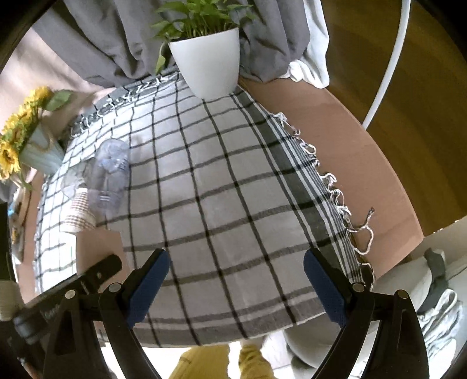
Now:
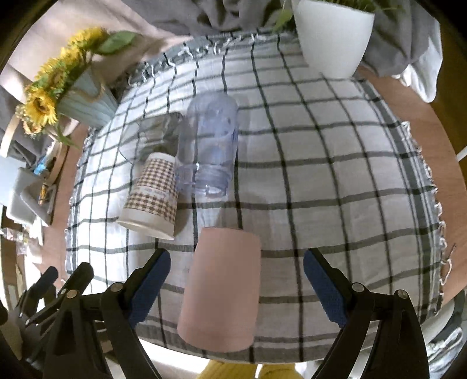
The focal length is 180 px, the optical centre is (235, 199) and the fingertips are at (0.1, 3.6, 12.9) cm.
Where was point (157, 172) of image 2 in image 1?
[79, 200]
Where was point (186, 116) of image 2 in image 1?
[95, 160]
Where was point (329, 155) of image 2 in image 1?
[192, 165]
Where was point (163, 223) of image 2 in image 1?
[84, 233]
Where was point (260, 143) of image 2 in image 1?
[145, 169]
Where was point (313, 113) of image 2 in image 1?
[185, 136]
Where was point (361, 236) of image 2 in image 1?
[220, 223]
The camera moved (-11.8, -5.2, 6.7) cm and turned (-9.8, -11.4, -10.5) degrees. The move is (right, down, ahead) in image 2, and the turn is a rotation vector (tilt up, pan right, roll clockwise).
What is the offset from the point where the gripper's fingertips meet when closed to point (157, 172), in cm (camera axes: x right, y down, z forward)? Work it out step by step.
Same point in image 1: (79, 200)
Lens distortion: too large to triangulate
Depth by eye ≈ 19.1 cm
Right of the camera ≈ -8.9 cm
Down from the camera ≈ -3.1 cm
Offset = (right, down, depth) − fingertips = (-8.9, -3.1, 19.1) − (0.1, 3.6, 12.9) = (-9.0, -6.7, 6.2) cm
Between the fingers? no
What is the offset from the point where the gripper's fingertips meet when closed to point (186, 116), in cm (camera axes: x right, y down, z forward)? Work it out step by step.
Same point in image 1: (95, 160)
Lens distortion: too large to triangulate
Depth by eye ≈ 19.9 cm
Right of the camera ≈ -6.1 cm
Down from the camera ≈ -10.4 cm
Offset = (right, down, depth) − fingertips = (-6.1, -10.4, 19.9) − (0.1, 3.6, 12.9) = (-6.2, -14.0, 7.0) cm
Between the fingers? no
